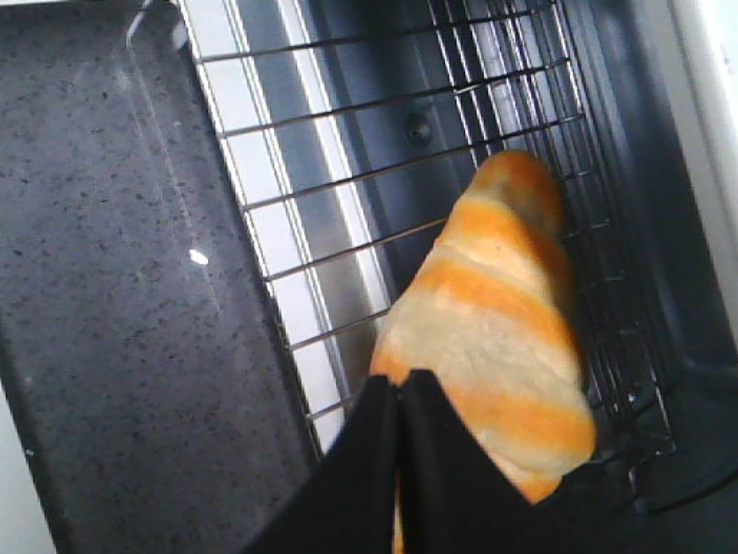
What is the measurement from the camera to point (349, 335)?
10.84 inches

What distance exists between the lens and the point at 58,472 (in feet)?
0.822

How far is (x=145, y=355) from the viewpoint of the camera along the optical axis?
271 mm

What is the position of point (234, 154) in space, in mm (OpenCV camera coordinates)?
(-49, -45, 258)

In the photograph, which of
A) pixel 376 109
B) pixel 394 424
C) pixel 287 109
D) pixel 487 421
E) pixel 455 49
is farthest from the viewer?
pixel 455 49

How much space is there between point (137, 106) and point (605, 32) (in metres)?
0.225

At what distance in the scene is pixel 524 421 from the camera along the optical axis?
209 millimetres

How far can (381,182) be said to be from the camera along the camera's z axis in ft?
0.978

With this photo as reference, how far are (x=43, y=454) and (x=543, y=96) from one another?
0.845ft

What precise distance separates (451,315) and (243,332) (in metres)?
0.108

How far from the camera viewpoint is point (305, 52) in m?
0.275

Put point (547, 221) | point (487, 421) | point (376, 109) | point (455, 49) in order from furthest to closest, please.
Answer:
point (455, 49) > point (376, 109) > point (547, 221) > point (487, 421)

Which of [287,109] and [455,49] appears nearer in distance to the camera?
[287,109]

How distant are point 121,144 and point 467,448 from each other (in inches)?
8.80

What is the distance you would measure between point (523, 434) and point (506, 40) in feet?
0.660

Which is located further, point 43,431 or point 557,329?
point 43,431

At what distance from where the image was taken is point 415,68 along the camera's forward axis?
318 mm

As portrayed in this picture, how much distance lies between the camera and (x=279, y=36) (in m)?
0.270

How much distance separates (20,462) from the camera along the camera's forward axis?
0.221 meters

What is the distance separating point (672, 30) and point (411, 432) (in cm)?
10.9

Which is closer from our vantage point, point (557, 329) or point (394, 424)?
point (394, 424)

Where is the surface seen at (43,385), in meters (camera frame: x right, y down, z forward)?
(-0.111, 0.037, 0.251)

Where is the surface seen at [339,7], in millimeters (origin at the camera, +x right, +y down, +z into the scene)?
(-12, -113, 292)
